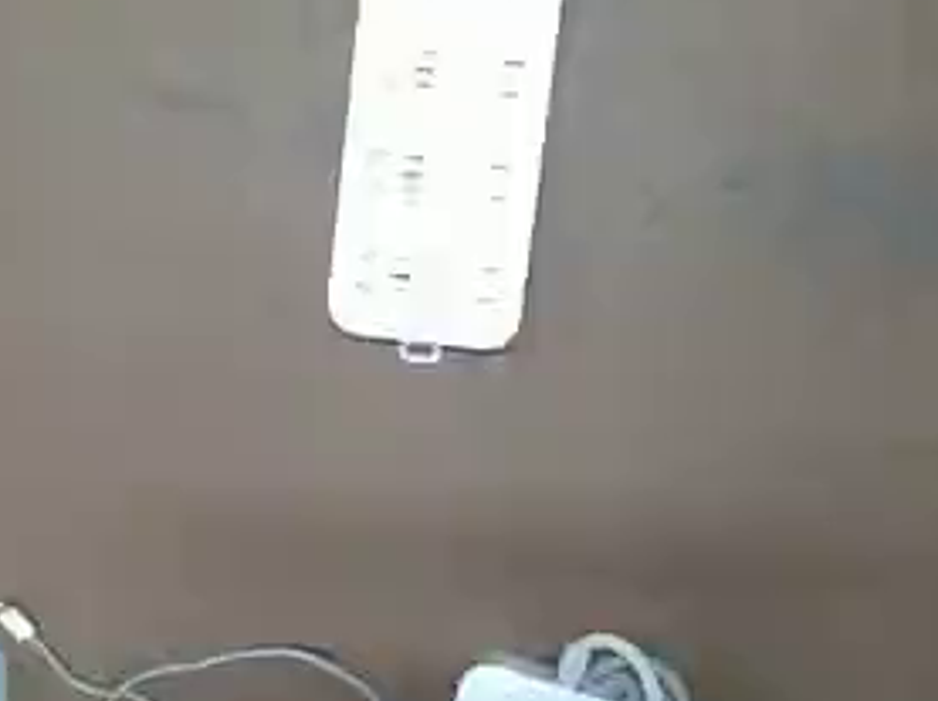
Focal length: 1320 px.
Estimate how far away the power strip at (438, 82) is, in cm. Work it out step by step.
Real span ≈ 7.9 cm
Edge pixels: (354, 73), (550, 94)
Span in the image = √((550 - 354)² + (94 - 73)²) = 197 px
Distance from the camera = focal length · real span / span in the image = 1320 · 7.9 / 197 = 52.9 cm
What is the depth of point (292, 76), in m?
0.55
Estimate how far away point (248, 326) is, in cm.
56.6
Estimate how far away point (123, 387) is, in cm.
57.2
